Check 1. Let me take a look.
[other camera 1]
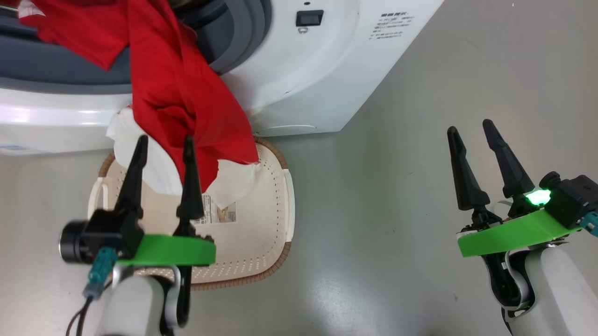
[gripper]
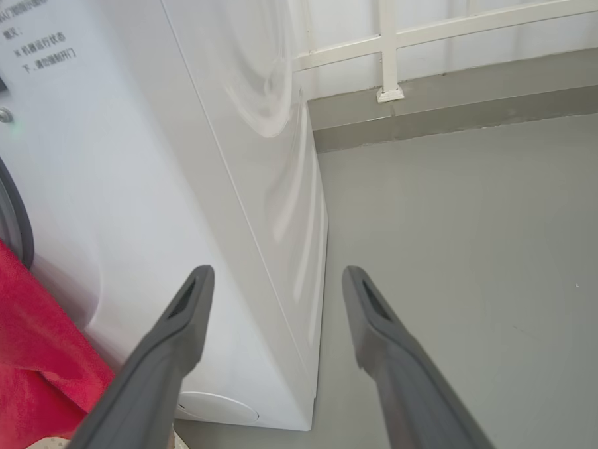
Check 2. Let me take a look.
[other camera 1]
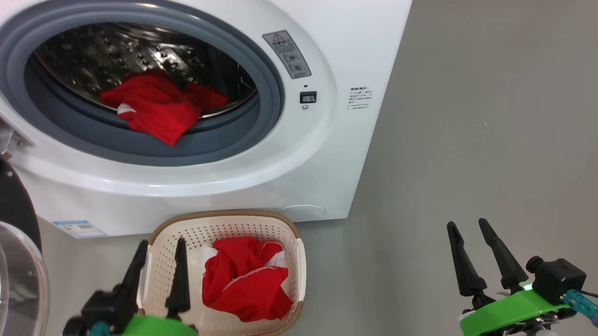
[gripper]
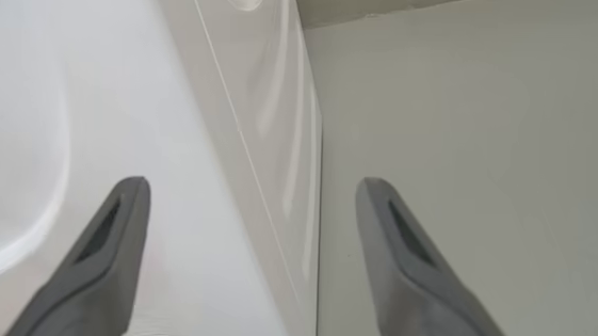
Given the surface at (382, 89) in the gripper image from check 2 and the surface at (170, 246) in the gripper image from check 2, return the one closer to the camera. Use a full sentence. The surface at (382, 89) in the gripper image from check 2 and the surface at (170, 246) in the gripper image from check 2 differ in depth, and the closer of them is the surface at (170, 246) in the gripper image from check 2.
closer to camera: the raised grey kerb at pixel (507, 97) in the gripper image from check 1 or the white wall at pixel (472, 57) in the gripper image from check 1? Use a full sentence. Looking at the raised grey kerb at pixel (507, 97) in the gripper image from check 1 and the white wall at pixel (472, 57) in the gripper image from check 1, what sits nearer the lens is the raised grey kerb.
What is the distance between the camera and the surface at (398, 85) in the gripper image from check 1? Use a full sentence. From where the picture was taken, the surface at (398, 85) in the gripper image from check 1 is about 44 in away.
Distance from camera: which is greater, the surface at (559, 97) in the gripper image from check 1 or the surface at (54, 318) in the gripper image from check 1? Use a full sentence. Comparing the surface at (54, 318) in the gripper image from check 1 and the surface at (559, 97) in the gripper image from check 1, the more distant object is the surface at (559, 97) in the gripper image from check 1.
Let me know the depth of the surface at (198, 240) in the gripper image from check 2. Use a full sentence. The photo places the surface at (198, 240) in the gripper image from check 2 at a depth of 14 in.
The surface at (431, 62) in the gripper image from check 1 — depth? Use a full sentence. Relative to the camera, the surface at (431, 62) in the gripper image from check 1 sits at a depth of 43 in.
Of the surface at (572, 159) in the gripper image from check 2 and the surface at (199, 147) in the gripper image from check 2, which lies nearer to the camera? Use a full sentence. Out of the surface at (572, 159) in the gripper image from check 2 and the surface at (199, 147) in the gripper image from check 2, closest to the camera is the surface at (199, 147) in the gripper image from check 2.
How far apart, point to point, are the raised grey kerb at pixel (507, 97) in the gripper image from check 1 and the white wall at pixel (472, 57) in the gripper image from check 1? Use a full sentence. Between the raised grey kerb at pixel (507, 97) in the gripper image from check 1 and the white wall at pixel (472, 57) in the gripper image from check 1, the distance is 10 in.
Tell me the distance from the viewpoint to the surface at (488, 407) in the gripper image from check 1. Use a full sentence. The camera is separated from the surface at (488, 407) in the gripper image from check 1 by 15 in.
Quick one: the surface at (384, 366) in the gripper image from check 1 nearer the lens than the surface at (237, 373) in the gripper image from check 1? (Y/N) Y.
